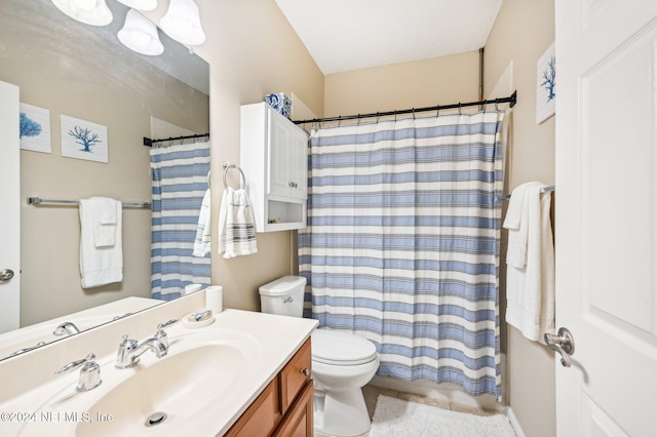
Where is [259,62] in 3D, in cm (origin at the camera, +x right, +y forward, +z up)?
(-43, 162, 97)

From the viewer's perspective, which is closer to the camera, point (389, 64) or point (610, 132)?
point (610, 132)

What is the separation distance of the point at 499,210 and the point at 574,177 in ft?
3.26

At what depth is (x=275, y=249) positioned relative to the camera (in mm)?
1854

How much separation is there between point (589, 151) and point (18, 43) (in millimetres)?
1434

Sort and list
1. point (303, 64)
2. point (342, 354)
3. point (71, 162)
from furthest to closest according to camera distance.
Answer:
point (303, 64)
point (342, 354)
point (71, 162)

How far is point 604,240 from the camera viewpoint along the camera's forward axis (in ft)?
1.92

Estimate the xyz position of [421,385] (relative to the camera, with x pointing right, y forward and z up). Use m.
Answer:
(0.66, 1.87, -1.19)

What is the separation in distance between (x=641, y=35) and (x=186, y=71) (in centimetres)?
141

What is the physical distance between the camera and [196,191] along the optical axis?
3.88 feet

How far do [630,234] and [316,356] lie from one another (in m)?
1.35

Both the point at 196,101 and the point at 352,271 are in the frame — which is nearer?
the point at 196,101

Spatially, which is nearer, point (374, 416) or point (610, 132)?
point (610, 132)

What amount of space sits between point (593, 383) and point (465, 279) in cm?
104

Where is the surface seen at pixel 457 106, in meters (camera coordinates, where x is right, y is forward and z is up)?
(0.79, 1.60, 0.69)

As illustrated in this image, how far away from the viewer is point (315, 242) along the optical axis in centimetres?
190

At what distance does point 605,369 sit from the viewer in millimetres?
573

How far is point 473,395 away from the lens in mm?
1589

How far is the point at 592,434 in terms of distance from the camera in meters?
0.61

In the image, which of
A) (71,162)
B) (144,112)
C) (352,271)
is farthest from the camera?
(352,271)

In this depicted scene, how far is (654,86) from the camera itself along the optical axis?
1.56 feet

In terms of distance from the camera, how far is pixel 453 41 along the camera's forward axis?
2.16m

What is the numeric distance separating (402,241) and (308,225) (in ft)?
2.23
